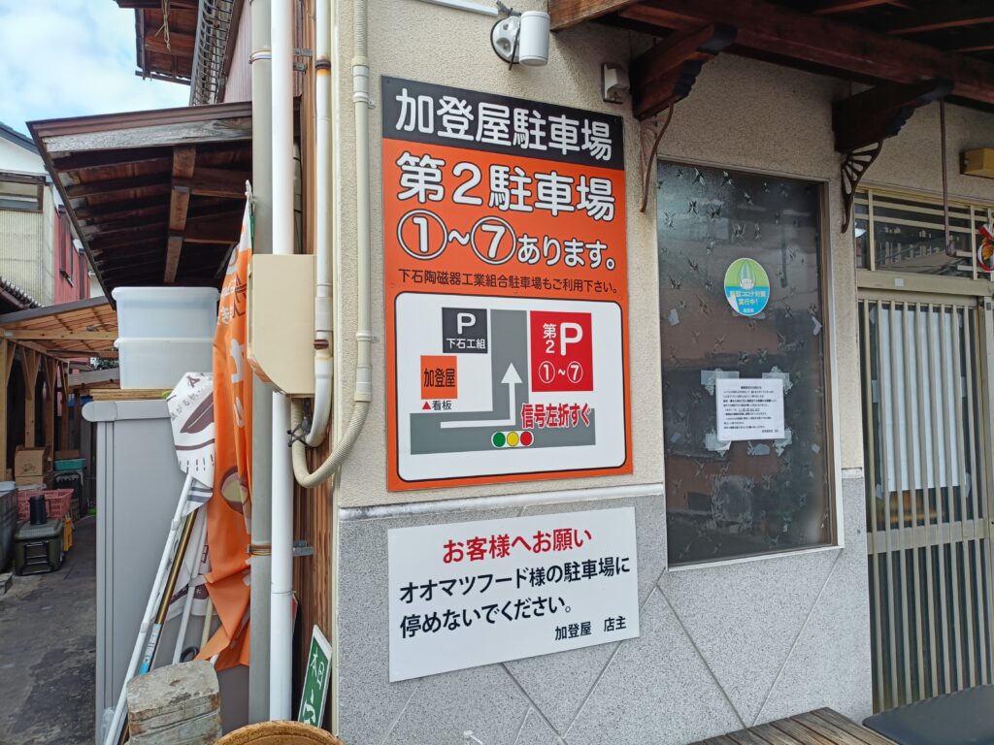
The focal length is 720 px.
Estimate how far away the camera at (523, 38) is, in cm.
208.0
